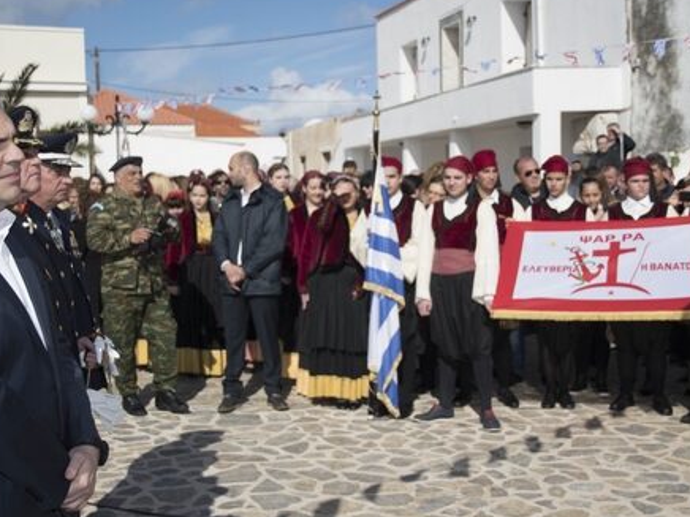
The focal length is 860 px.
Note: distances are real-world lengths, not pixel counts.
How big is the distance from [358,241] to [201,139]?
31.6 meters

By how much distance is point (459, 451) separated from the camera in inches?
227

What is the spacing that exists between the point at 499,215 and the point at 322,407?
7.03ft

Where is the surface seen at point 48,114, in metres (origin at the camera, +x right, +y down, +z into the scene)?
(-10.13, -4.91, 29.00)

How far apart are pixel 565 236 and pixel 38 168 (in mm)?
4655

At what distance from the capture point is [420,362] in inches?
300

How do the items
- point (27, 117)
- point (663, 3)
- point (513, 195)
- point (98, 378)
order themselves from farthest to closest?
point (663, 3), point (513, 195), point (98, 378), point (27, 117)

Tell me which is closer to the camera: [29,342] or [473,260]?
[29,342]

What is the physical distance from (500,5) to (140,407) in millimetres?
16516

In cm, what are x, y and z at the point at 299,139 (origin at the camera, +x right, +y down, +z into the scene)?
(-179, -471, 3393)

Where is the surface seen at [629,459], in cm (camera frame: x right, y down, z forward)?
(182, 129, 552)

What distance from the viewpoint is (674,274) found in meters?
6.33

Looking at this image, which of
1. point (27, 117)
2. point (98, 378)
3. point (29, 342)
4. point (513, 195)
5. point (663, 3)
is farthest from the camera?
point (663, 3)

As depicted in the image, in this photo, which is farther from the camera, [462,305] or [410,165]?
[410,165]

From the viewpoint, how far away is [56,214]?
17.4ft

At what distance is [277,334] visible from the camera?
747 centimetres

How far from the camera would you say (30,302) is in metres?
2.37

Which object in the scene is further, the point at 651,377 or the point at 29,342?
the point at 651,377

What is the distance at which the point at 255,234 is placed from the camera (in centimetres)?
708

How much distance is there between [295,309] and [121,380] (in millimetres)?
1892

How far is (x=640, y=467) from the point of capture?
537 cm

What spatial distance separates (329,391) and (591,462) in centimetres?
233

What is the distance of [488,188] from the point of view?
680 centimetres
